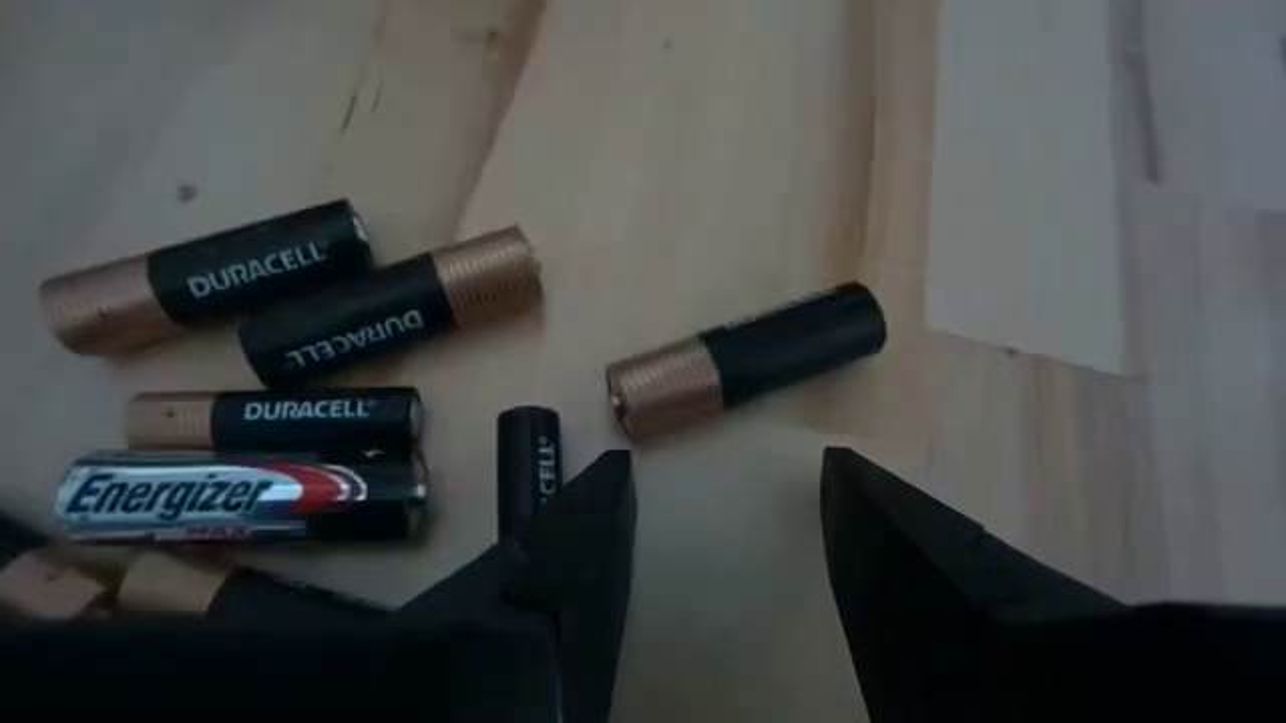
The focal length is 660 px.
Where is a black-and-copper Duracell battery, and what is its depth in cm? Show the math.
Location: (117, 304)
Edge pixels: (195, 240), (216, 318)
Apparent size = √((216 - 195)² + (318 - 240)²) = 81 px
Physical size ≈ 1.3 cm
Distance from the camera = focal length × physical size / apparent size = 660 × 1.3 / 81 = 10.6 cm
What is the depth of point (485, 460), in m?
0.110
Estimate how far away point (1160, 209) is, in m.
0.144
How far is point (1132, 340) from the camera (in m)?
0.130
